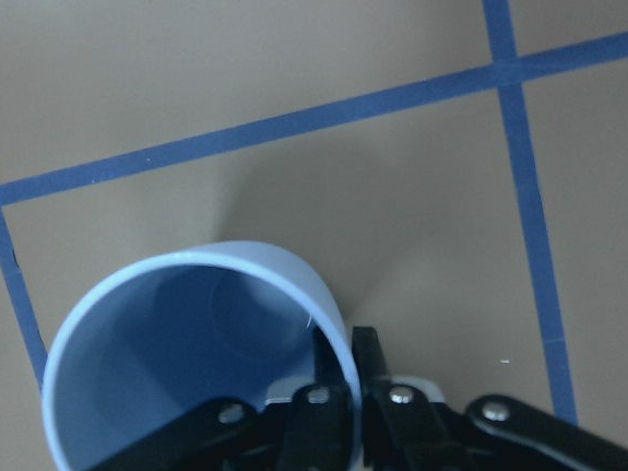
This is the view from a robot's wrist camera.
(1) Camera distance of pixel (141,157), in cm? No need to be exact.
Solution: Roughly 23 centimetres from the viewpoint.
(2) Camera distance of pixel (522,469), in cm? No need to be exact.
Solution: Roughly 10 centimetres from the viewpoint.
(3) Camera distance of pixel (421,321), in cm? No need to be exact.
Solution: Roughly 23 centimetres from the viewpoint.
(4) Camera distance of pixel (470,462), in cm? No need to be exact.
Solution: Roughly 8 centimetres from the viewpoint.
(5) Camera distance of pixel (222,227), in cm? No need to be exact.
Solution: Roughly 23 centimetres from the viewpoint.
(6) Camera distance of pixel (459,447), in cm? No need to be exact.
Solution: Roughly 9 centimetres from the viewpoint.
